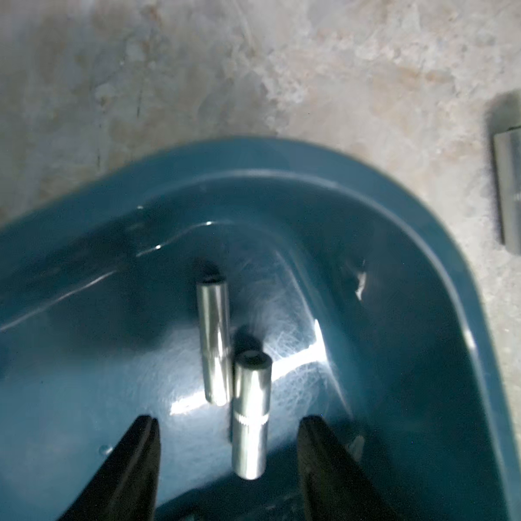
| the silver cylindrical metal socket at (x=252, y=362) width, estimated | 1.5 cm. |
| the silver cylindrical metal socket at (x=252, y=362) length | 5.7 cm. |
